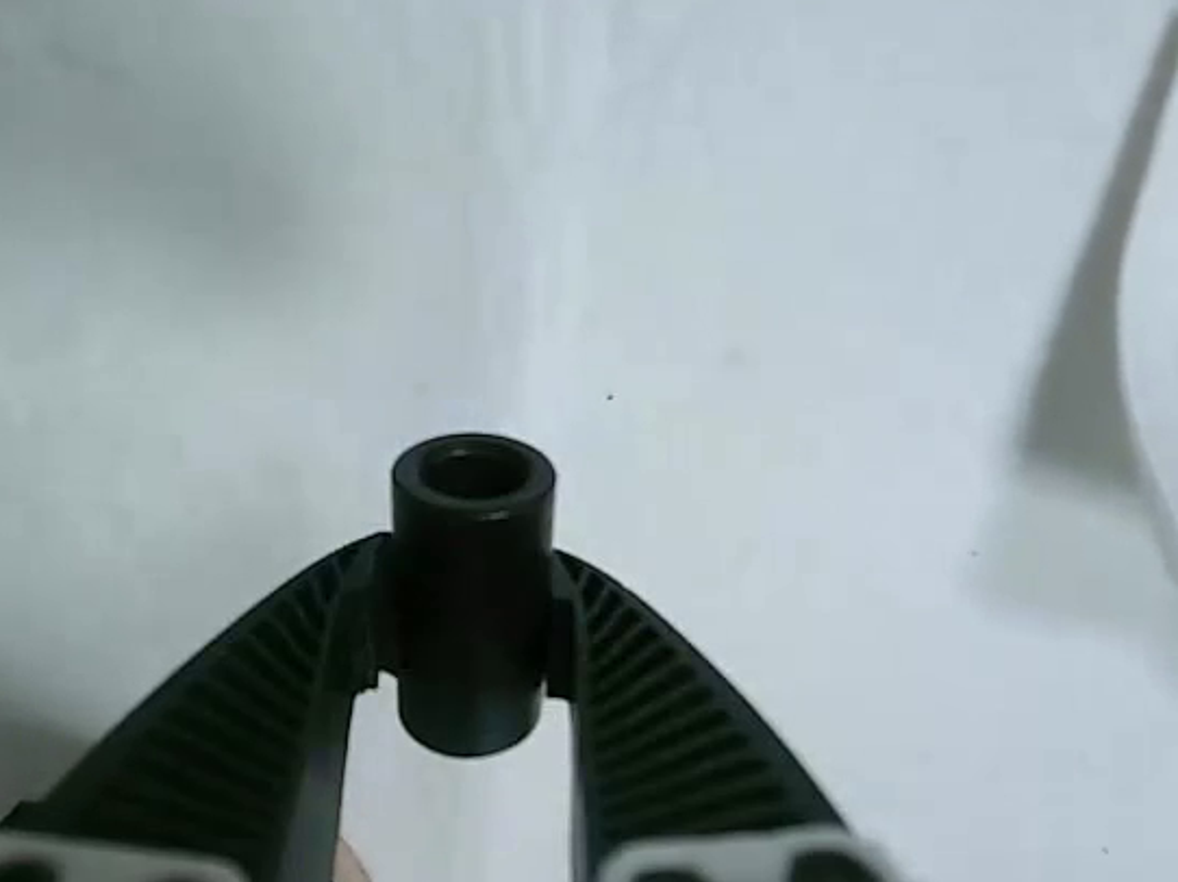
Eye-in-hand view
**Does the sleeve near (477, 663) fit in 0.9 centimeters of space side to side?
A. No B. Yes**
A.

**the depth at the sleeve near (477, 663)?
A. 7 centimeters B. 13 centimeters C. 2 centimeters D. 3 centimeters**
B.

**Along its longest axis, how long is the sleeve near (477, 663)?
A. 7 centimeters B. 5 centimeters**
B.

